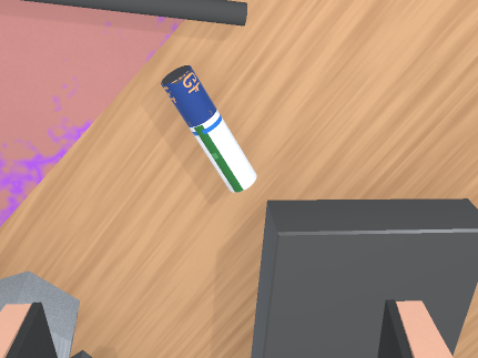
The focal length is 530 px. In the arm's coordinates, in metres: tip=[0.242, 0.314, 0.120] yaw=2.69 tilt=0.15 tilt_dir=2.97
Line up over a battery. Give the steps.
Battery: at (209, 128)
Going straight down, the gripper lands at: (198, 164)
Offset right in the picture ≈ 0.003 m
Offset up in the picture ≈ 0.018 m
Picture right, in the arm's axes = (cos(yaw), sin(yaw)) = (cos(2.69), sin(2.69)) = (-0.900, 0.436)
Picture up, in the arm's axes = (-sin(yaw), cos(yaw)) = (-0.436, -0.900)
Move = offset right × picture right + offset up × picture up = 0.003 × (-0.900, 0.436) + 0.018 × (-0.436, -0.900) = (-0.011, -0.015) m
Goal = tip + move = (0.242, 0.314) + (-0.011, -0.015) = (0.231, 0.299) m
Length of the move = √((-0.011)² + (-0.015)²) = 0.019 m
Lined up before the move (within 0.02 m)? 0.019 < 0.02, so yes
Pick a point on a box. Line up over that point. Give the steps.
Box: at (349, 284)
Going straight down, the gripper lands at: (198, 164)
Offset right in the picture ≈ 0.048 m
Offset up in the picture ≈ -0.040 m
Picture right, in the arm's axes = (cos(yaw), sin(yaw)) = (cos(2.69), sin(2.69)) = (-0.900, 0.436)
Picture up, in the arm's axes = (-sin(yaw), cos(yaw)) = (-0.436, -0.900)
Move = offset right × picture right + offset up × picture up = 0.048 × (-0.900, 0.436) + (-0.040) × (-0.436, -0.900) = (-0.026, 0.057) m
Goal = tip + move = (0.242, 0.314) + (-0.026, 0.057) = (0.216, 0.371) m
Length of the move = √((-0.026)² + 0.057²) = 0.063 m
Lined up before the move (within 0.02 m)? 0.063 ≥ 0.02, so no
